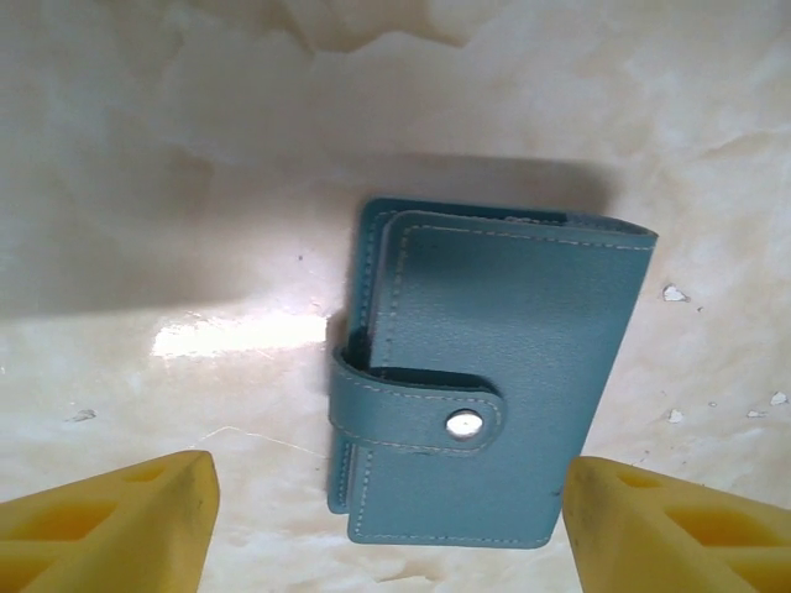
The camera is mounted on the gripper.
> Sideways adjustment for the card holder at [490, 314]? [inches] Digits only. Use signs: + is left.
-0.9
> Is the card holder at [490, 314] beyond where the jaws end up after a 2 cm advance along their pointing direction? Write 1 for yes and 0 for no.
1
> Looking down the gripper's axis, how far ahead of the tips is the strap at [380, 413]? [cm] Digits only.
3.0
